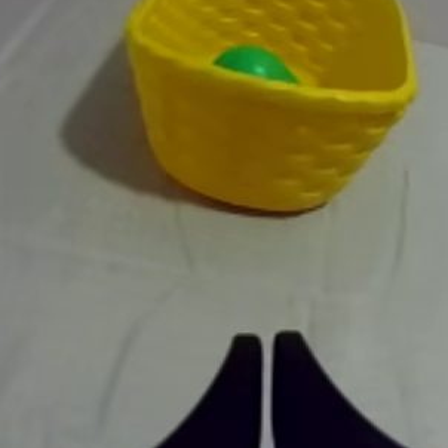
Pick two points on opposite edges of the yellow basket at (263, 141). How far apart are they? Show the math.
True size ≈ 17.6 cm
Edge pixels: (128, 28), (391, 127)
Size in the image = √((391 - 128)² + (127 - 28)²) = 281 px
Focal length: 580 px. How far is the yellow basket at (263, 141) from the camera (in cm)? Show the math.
Depth = focal length · true size / size in the image = 580 · 17.6 / 281 = 36.3 cm
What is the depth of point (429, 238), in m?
0.434
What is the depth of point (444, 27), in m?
0.662
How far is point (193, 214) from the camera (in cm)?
39.5
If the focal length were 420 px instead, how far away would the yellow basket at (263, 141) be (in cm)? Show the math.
Depth = focal length · true size / size in the image = 420 · 17.6 / 281 = 26.3 cm
